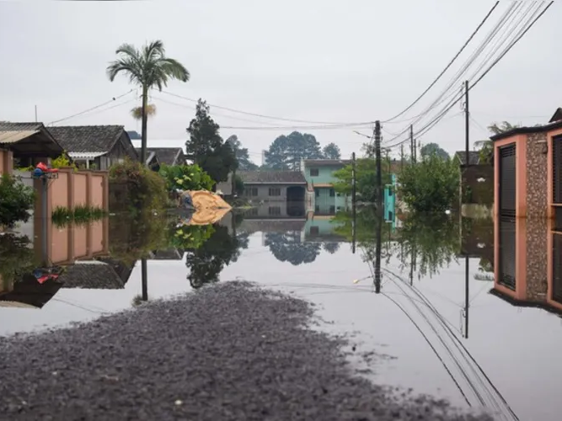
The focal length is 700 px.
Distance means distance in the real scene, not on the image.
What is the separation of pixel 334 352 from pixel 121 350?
155cm

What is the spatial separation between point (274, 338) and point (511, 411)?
2214 millimetres

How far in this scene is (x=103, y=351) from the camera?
509 centimetres

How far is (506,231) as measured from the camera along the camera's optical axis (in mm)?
19739

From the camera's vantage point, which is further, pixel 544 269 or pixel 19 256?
pixel 19 256

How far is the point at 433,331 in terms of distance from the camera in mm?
6076

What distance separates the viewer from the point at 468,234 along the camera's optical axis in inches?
759

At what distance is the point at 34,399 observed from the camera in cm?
393

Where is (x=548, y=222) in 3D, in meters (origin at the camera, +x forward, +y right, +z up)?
(22.60, 8.66, -0.40)

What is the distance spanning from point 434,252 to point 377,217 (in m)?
19.2

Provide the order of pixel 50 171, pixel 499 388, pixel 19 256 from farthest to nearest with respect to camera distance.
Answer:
1. pixel 50 171
2. pixel 19 256
3. pixel 499 388

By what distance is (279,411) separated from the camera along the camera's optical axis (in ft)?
12.0

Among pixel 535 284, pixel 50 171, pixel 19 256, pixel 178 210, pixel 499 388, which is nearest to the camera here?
pixel 499 388

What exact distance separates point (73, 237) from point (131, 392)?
13.6 metres

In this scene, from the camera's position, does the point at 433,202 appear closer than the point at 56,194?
No

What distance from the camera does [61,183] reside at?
81.0 ft

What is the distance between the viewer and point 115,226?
22538 mm

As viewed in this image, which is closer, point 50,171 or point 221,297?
point 221,297

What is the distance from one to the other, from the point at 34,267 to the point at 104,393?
766cm

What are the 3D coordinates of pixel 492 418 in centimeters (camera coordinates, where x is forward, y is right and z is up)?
(365, 110, -108)

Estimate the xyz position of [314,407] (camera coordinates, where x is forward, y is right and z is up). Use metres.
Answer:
(3.73, 0.18, -1.05)

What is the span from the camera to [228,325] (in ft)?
19.8

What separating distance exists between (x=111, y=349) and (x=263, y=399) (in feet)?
5.72
